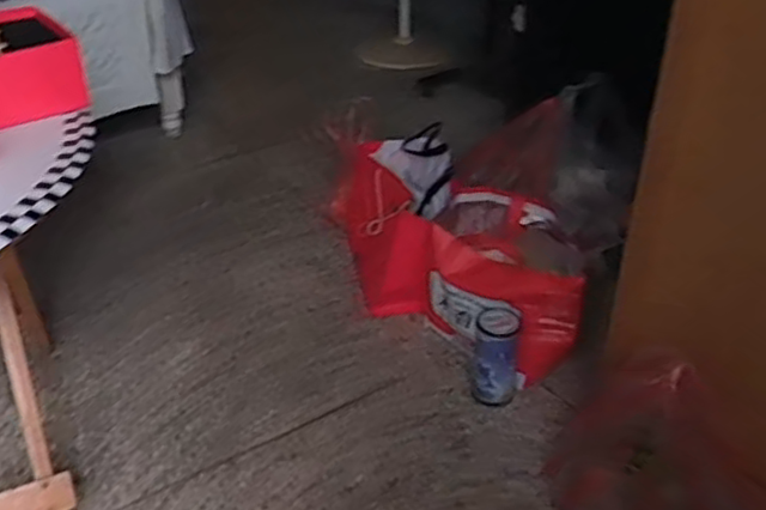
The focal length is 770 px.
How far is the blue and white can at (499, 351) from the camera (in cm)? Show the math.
Endpoints: (496, 307), (496, 406)
Physical size ≈ 17.2 cm
Size in the image = 406 - 307 = 99 px
Distance = focal length * physical size / size in the image = 770 * 17.2 / 99 = 133.8 cm
